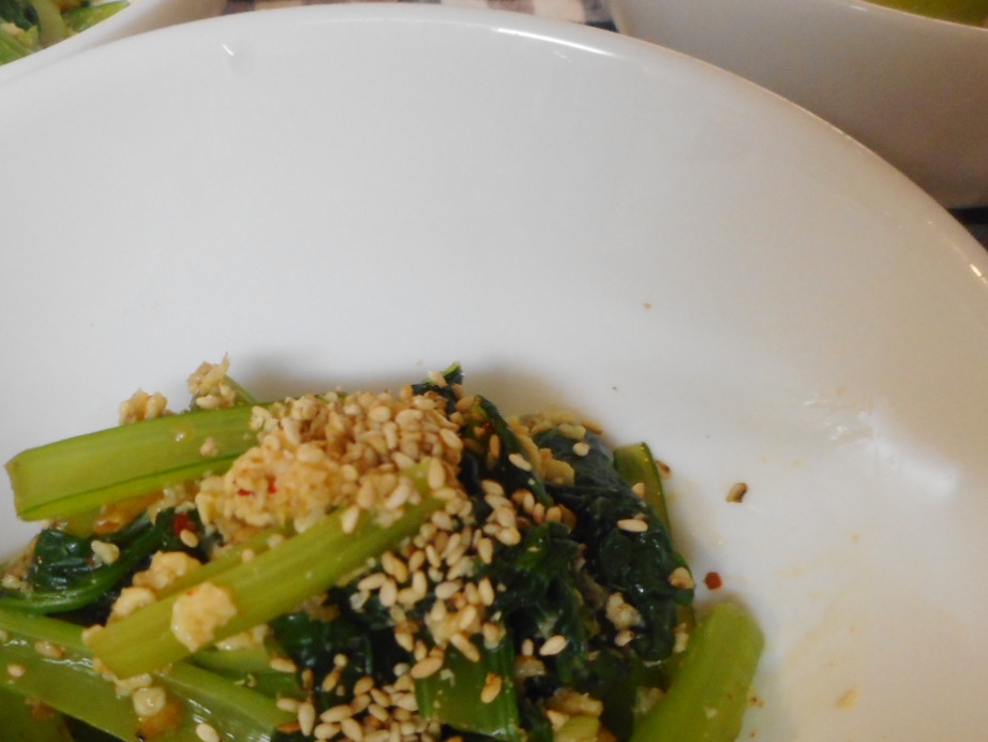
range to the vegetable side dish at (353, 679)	12.1 centimeters
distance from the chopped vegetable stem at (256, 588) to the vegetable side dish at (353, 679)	1.4 centimeters
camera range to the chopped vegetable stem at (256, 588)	11.9 centimeters
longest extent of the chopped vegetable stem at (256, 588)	3.7 centimeters
